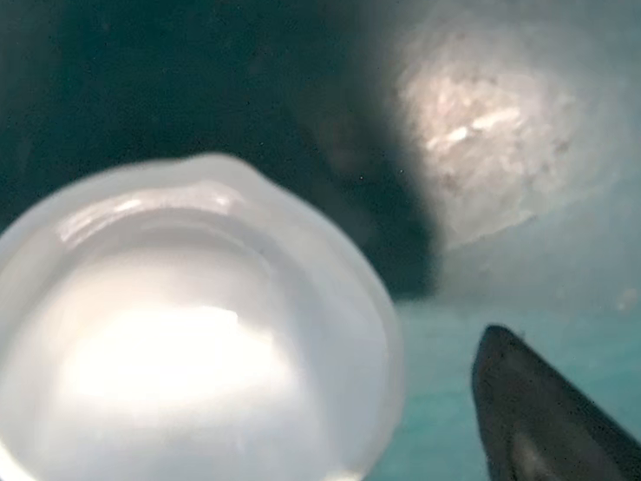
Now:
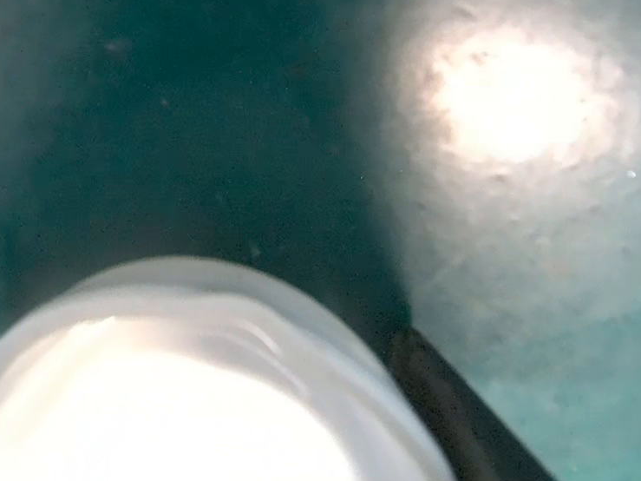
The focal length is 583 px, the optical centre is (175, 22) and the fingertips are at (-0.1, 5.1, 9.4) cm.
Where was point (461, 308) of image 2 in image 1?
[370, 222]
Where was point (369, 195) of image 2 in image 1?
[286, 114]
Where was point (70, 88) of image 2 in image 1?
[19, 14]
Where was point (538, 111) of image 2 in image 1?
[423, 33]
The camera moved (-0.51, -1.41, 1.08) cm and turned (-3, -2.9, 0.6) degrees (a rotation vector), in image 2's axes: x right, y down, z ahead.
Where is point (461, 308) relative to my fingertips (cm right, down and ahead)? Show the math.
In image 1: (370, 222)
Lens distortion: small
With the camera's turn undone = (370, 222) rotated by (3, 2.9, -0.6) degrees = (402, 190)
Parallax in y = 190 − 308 = -118 px
Pixels from centre = 190 − 22 = 168 px
Depth = (focal length × move down − pixels from centre × move ahead) ÷ parallax = (583 × (-1.41) − 168 × 1.08) ÷ (-118) = (-822.03 − 181.44) ÷ (-118) = -1003.47 ÷ (-118) = 8.5 cm
Right of the camera ≈ 4.2 cm
Down from the camera ≈ 3.8 cm
Offset = (right, down, depth) − fingertips = (4.2, 3.8, 8.5) − (-0.1, 5.1, 9.4) = (4.3, -1.3, -0.9) cm
Is that point where the fingertips would close? maybe
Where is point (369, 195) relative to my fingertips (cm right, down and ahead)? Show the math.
In image 1: (286, 114)
Lens distortion: small
With the camera's turn undone = (286, 114) rotated by (3, 2.9, -0.6) degrees = (317, 82)
Parallax in y = 82 − 195 = -113 px
Pixels from centre = 82 − 22 = 60 px
Depth = (focal length × move down − pixels from centre × move ahead) ÷ parallax = (583 × (-1.41) − 60 × 1.08) ÷ (-113) = (-822.03 − 64.8) ÷ (-113) = -886.83 ÷ (-113) = 7.8 cm
Right of the camera = (x − centre x) × depth ÷ focal length = (369 − 175) × 7.8 ÷ 583 = 2.6 cm
Down from the camera = (y − centre y) × depth ÷ focal length = (195 − 22) × 7.8 ÷ 583 = 2.3 cm
Offset = (right, down, depth) − fingertips = (2.6, 2.3, 7.8) − (-0.1, 5.1, 9.4) = (2.7, -2.8, -1.6) cm
Is that point where the fingertips would close? no
